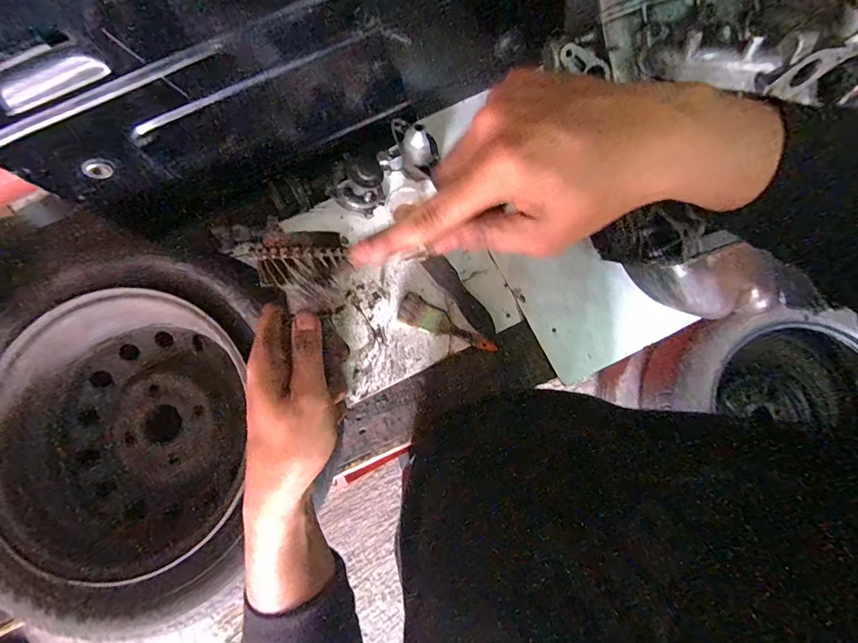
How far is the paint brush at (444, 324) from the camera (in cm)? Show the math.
Edges: (402, 297), (493, 352)
True size across the view ≈ 18.5 cm
Size in the image = √((493 − 402)² + (352 − 297)²) = 106 px
Focal length ≈ 450 px
Distance from the camera = focal length × true size / size in the image = 450 × 18.5 / 106 = 78.5 cm
